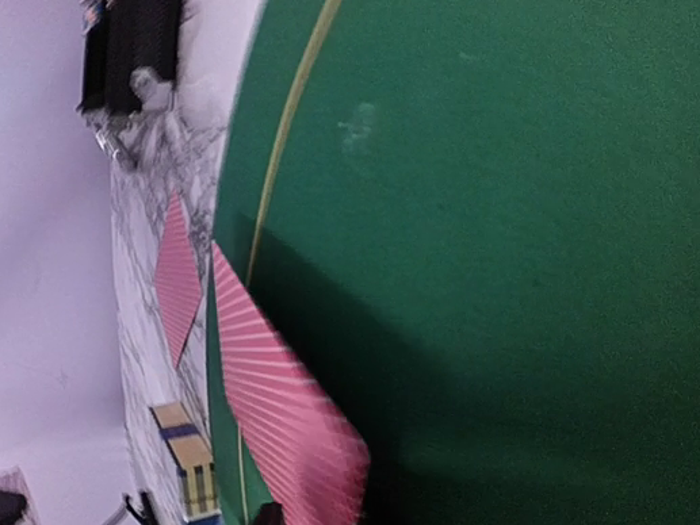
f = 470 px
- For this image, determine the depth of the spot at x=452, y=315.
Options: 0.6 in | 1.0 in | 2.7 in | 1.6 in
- 2.7 in
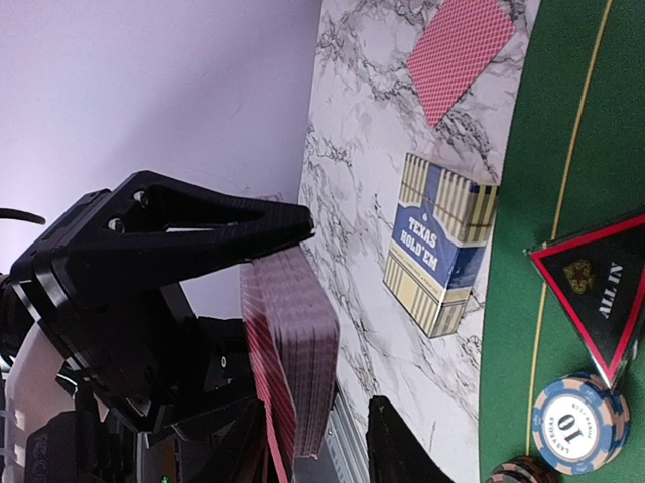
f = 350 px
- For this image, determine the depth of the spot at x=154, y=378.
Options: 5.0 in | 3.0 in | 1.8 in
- 5.0 in
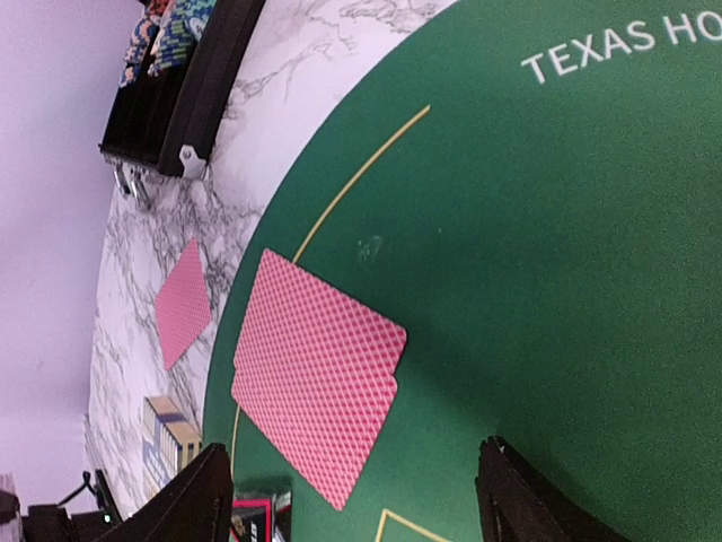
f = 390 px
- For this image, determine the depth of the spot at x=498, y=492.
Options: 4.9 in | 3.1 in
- 3.1 in
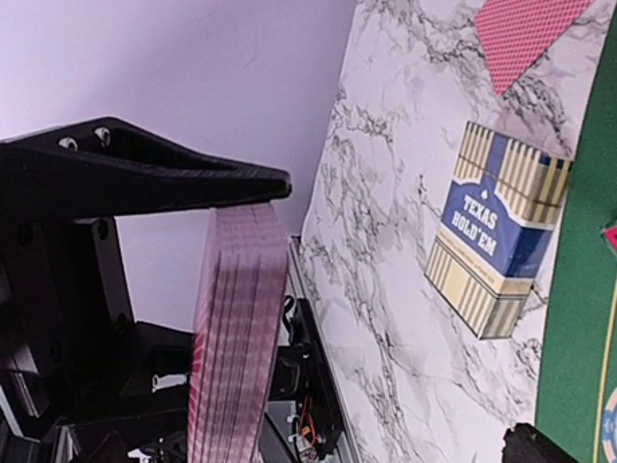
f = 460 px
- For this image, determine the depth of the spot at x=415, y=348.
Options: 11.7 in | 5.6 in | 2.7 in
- 11.7 in
